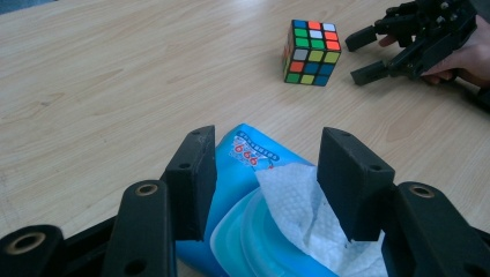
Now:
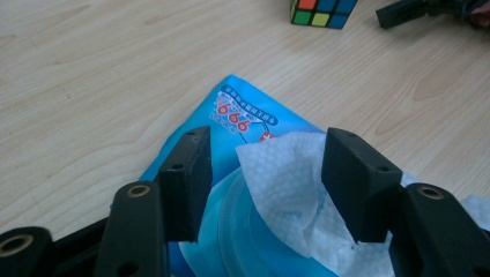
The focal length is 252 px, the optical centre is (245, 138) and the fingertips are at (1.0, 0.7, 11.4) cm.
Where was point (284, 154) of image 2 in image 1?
[289, 177]
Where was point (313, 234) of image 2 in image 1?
[310, 239]
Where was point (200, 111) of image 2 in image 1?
[221, 150]
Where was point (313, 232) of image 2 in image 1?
[310, 238]
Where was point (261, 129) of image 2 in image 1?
[267, 164]
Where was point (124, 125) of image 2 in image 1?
[151, 163]
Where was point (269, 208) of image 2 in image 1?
[280, 216]
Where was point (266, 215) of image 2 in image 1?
[277, 220]
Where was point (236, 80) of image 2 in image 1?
[246, 127]
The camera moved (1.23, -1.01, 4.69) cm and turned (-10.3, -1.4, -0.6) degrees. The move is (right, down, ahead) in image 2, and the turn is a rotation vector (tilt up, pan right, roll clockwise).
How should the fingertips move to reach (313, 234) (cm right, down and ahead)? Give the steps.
In image 1: (310, 239)
Lens distortion: small
Without the rotation = (310, 239) rotated by (10.3, 1.4, 0.6) degrees = (312, 191)
Disparity in y = 191 - 234 = -43 px
Pixels from centre = 191 - 138 = 53 px
Depth = (focal length · move down - pixels from centre · move ahead) / disparity = (252 · (-1.01) - 53 · 4.69) / (-43) = (-254.52 - 248.57) / (-43) = -503.09 / (-43) = 11.7 cm
Right of the camera = (x - centre x) · depth / focal length = (313 - 245) · 11.7 / 252 = 3.2 cm
Down from the camera = (y - centre y) · depth / focal length = (234 - 138) · 11.7 / 252 = 4.5 cm
Offset = (right, down, depth) - fingertips = (3.2, 4.5, 11.7) - (1.0, 0.7, 11.4) = (2.2, 3.8, 0.3) cm
Between the fingers? no
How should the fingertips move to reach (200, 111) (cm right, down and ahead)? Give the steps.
In image 1: (221, 150)
Lens distortion: small
Without the rotation = (221, 150) rotated by (10.3, 1.4, 0.6) degrees = (227, 104)
Disparity in x = 227 - 200 = 27 px
Pixels from centre = 227 - 245 = -18 px
Depth = (focal length · move right - pixels from centre · move ahead) / disparity = (252 · 1.23 - (-18) · 4.69) / 27 = (309.96 - (-84.42)) / 27 = 394.38 / 27 = 14.6 cm
Right of the camera = (x - centre x) · depth / focal length = (200 - 245) · 14.6 / 252 = -2.6 cm
Down from the camera = (y - centre y) · depth / focal length = (111 - 138) · 14.6 / 252 = -1.6 cm
Offset = (right, down, depth) - fingertips = (-2.6, -1.6, 14.6) - (1.0, 0.7, 11.4) = (-3.6, -2.3, 3.2) cm
Between the fingers? no
